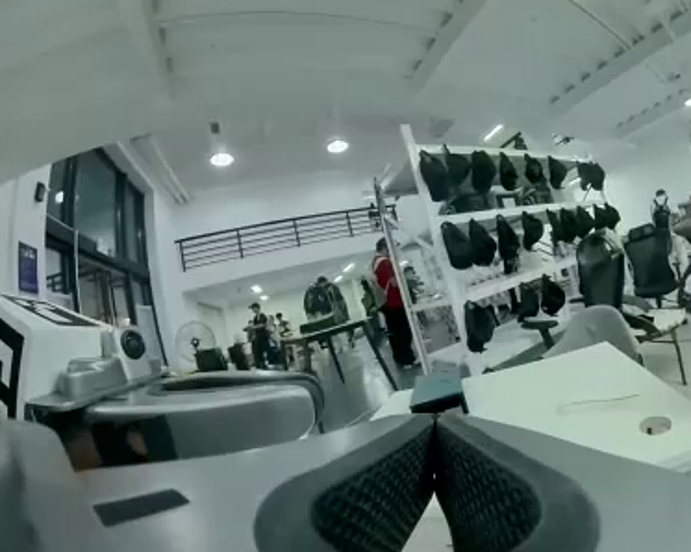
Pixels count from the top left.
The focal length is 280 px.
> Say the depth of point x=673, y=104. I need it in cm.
175.0
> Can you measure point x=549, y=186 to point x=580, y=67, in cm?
160.5
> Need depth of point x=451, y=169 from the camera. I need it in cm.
137.5
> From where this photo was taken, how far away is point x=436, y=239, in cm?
133.4
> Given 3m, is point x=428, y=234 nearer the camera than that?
yes
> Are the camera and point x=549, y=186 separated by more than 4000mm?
no
